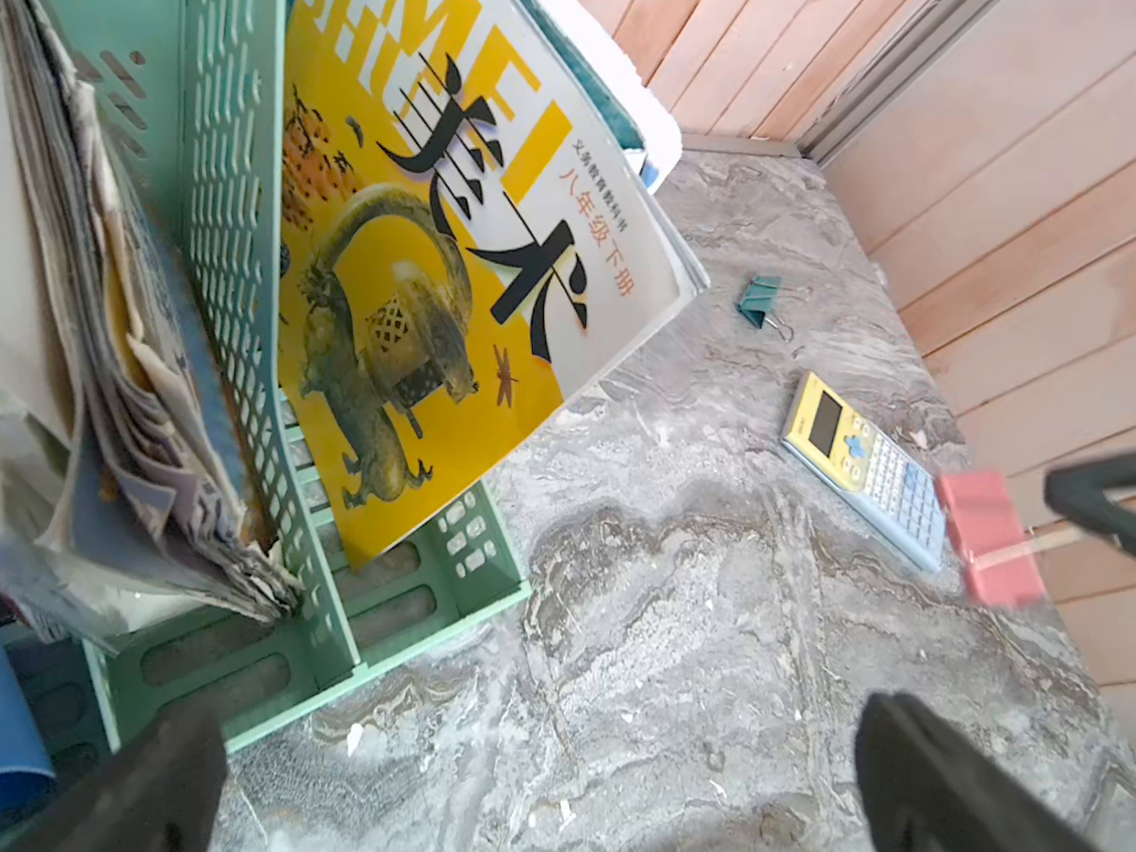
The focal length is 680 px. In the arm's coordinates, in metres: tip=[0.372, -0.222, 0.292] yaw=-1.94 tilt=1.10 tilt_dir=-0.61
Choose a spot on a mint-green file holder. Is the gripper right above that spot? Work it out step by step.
Mint-green file holder: at (218, 35)
Going straight down, the gripper lands at: (284, 782)
Offset right in the image ~ -0.087 m
Offset up in the image ~ 0.214 m
Image right, in the arm's axes = (cos(yaw), sin(yaw)) = (cos(-1.94), sin(-1.94)) = (-0.361, -0.933)
Image up, in the arm's axes = (-sin(yaw), cos(yaw)) = (0.933, -0.361)
Move = offset right * image right + offset up * image up = -0.087 * (-0.361, -0.933) + 0.214 * (0.933, -0.361) = (0.231, 0.004) m
Target = tip + move = (0.372, -0.222) + (0.231, 0.004) = (0.603, -0.218) m
Length of the move = sqrt(0.231**2 + 0.004**2) = 0.231 m
Lined up (within 0.02 m)? 0.231 >= 0.02, so no
